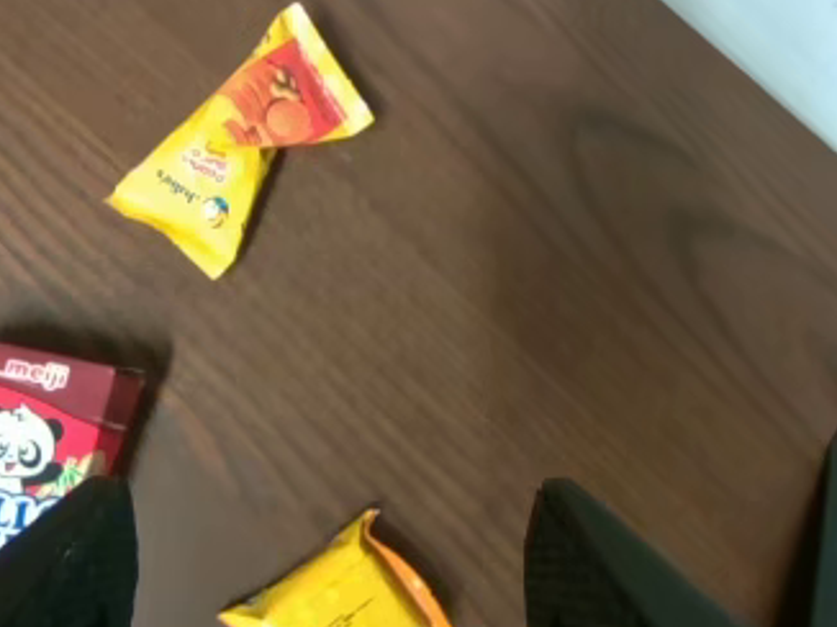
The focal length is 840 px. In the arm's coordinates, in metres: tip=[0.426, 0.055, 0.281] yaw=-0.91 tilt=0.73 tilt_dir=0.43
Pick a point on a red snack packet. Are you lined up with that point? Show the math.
Red snack packet: pixel (37, 404)
Going straight down, the gripper lands at: (190, 458)
Error right in the picture ≈ -0.062 m
Error up in the picture ≈ 0.021 m
Picture right, in the arm's axes = (cos(yaw), sin(yaw)) = (cos(-0.91), sin(-0.91)) = (0.614, -0.790)
Picture up, in the arm's axes = (-sin(yaw), cos(yaw)) = (0.790, 0.614)
Move = error right · picture right + error up · picture up = -0.062 · (0.614, -0.790) + 0.021 · (0.790, 0.614) = (-0.021, 0.062) m
Goal = tip + move = (0.426, 0.055) + (-0.021, 0.062) = (0.405, 0.117) m
Distance to move = √((-0.021)² + 0.062²) = 0.065 m
Lined up (within 0.02 m)? 0.065 ≥ 0.02, so no
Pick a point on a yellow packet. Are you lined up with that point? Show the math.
Yellow packet: pixel (286, 104)
Going straight down, the gripper lands at: (190, 458)
Error right in the picture ≈ 0.033 m
Error up in the picture ≈ 0.157 m
Picture right, in the arm's axes = (cos(yaw), sin(yaw)) = (cos(-0.91), sin(-0.91)) = (0.614, -0.790)
Picture up, in the arm's axes = (-sin(yaw), cos(yaw)) = (0.790, 0.614)
Move = error right · picture right + error up · picture up = 0.033 · (0.614, -0.790) + 0.157 · (0.790, 0.614) = (0.144, 0.070) m
Goal = tip + move = (0.426, 0.055) + (0.144, 0.070) = (0.570, 0.125) m
Distance to move = √(0.144² + 0.070²) = 0.160 m
Lined up (within 0.02 m)? 0.160 ≥ 0.02, so no
